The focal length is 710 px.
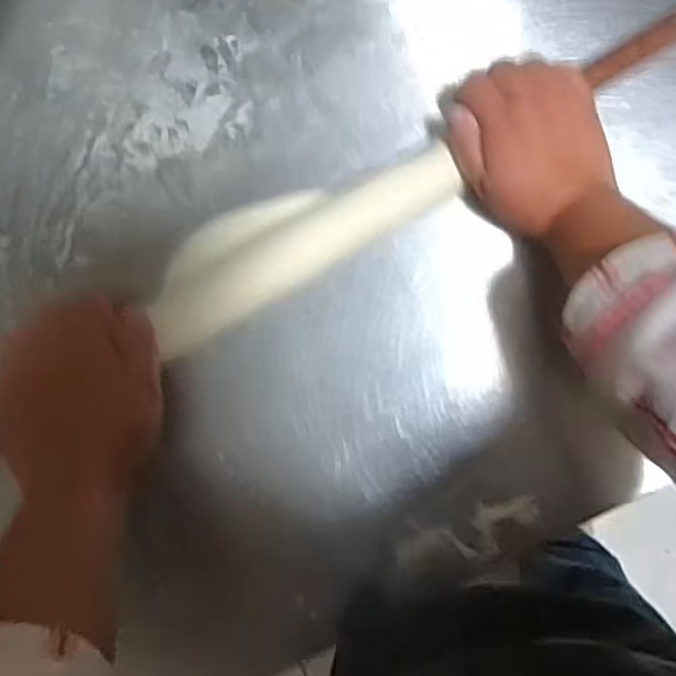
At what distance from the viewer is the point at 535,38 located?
1.506 feet

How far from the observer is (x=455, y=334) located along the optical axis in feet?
1.55

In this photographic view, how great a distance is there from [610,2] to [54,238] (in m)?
0.42

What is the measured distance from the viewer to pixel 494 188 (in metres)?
0.42

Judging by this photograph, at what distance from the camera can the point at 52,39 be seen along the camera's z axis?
48.9 centimetres

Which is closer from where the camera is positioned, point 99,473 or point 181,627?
point 99,473

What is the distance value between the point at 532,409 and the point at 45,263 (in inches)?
15.49

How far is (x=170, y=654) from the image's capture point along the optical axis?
49.6 cm

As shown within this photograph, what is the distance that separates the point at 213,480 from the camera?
1.598 ft

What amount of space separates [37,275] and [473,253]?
11.38 inches

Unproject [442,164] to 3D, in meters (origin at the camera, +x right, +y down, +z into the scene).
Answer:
(0.072, -0.118, 0.466)

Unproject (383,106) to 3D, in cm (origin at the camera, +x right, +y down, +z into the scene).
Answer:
(3.2, -15.9, 46.9)

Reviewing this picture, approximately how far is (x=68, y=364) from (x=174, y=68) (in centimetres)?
20.7

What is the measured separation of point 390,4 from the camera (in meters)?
0.46

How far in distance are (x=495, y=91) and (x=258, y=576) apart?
13.43 inches

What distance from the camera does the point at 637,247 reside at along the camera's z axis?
344 mm

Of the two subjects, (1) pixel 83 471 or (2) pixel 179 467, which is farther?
(2) pixel 179 467

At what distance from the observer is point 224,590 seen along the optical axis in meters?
0.49

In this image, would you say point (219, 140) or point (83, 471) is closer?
point (83, 471)

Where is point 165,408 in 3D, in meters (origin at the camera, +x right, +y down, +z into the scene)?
(-0.105, 0.041, 0.476)

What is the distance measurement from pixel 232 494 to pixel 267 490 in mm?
22
